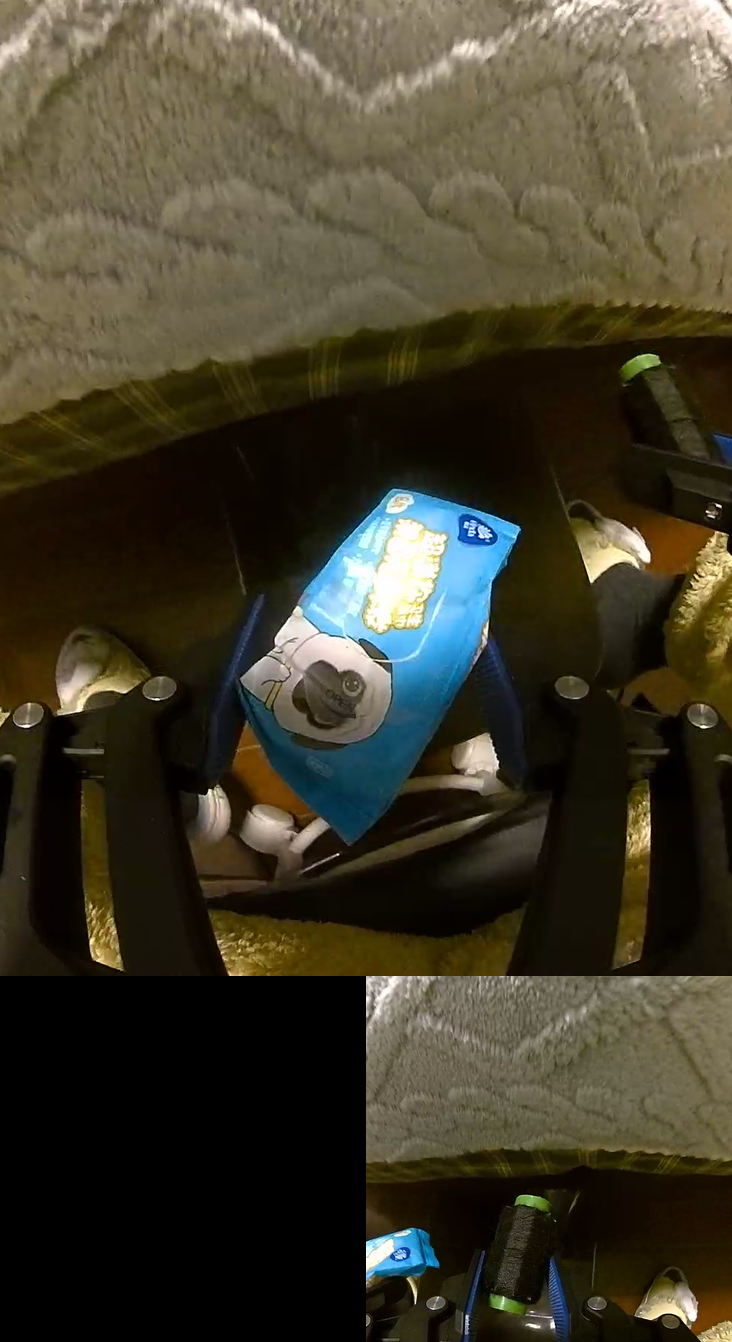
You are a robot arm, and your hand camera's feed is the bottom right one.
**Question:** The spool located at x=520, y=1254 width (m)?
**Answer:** 0.027 m.

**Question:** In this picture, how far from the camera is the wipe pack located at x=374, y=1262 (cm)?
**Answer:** 13.6 cm.

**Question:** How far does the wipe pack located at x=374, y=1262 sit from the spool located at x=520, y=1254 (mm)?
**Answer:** 97 mm.

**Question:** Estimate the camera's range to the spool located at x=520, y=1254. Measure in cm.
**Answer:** 10.2 cm.

